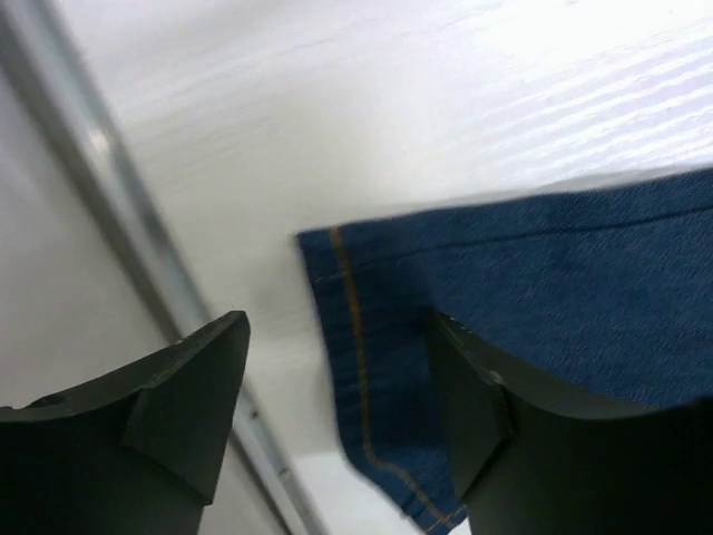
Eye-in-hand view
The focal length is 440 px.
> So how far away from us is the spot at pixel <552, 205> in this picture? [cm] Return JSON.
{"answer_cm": 13.6}
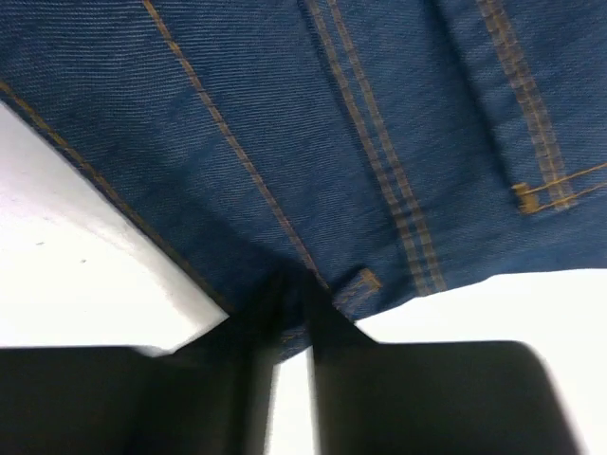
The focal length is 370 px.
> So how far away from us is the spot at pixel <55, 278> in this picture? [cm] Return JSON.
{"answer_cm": 12.6}
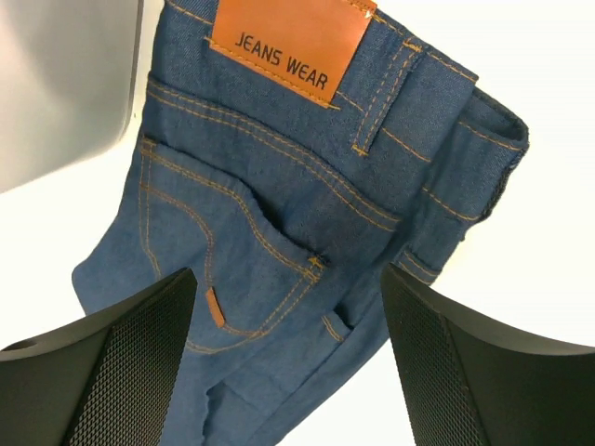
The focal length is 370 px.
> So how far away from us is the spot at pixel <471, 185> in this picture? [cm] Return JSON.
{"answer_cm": 16.4}
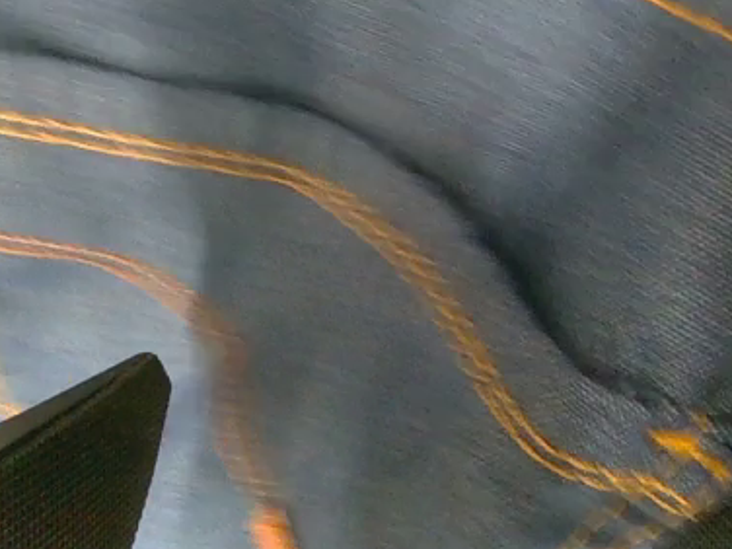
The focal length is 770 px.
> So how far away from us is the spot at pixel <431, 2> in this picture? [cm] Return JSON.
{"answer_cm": 10.9}
